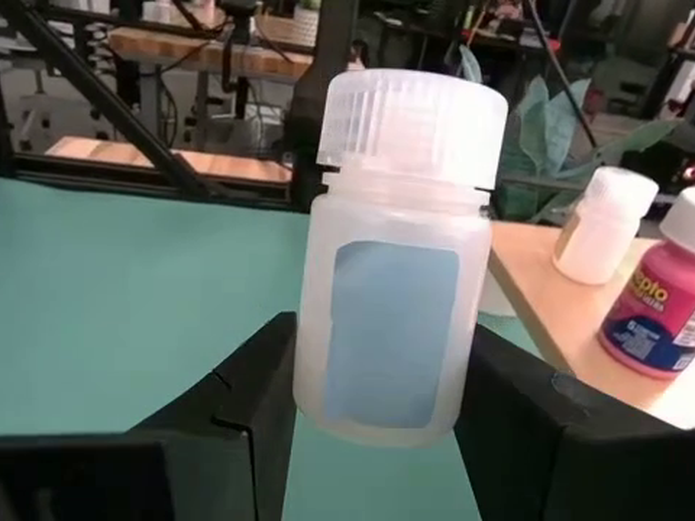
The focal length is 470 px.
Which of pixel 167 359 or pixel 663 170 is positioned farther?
pixel 663 170

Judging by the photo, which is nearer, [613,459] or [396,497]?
[613,459]

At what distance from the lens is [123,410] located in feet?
1.029

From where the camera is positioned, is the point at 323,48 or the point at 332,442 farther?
the point at 323,48

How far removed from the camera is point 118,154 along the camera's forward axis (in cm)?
63.5

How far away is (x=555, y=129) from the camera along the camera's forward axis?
0.438m

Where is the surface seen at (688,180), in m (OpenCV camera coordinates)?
(2.053, -0.484, 2.853)

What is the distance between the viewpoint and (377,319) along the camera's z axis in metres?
0.078

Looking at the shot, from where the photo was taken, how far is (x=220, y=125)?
2.566 metres

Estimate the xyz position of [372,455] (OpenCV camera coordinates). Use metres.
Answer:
(0.017, 0.133, 0.322)

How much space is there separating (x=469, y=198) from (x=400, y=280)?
0.018m

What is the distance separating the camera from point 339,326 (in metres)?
0.080

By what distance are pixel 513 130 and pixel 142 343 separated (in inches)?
14.13

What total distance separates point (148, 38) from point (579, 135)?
136.4cm

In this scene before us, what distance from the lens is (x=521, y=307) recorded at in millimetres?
249

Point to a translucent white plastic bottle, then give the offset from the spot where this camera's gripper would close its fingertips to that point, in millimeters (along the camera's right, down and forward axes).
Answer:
[396,261], offset (0, -18, -33)

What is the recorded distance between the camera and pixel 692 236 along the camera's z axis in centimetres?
18.3

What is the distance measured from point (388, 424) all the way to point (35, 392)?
32.4cm
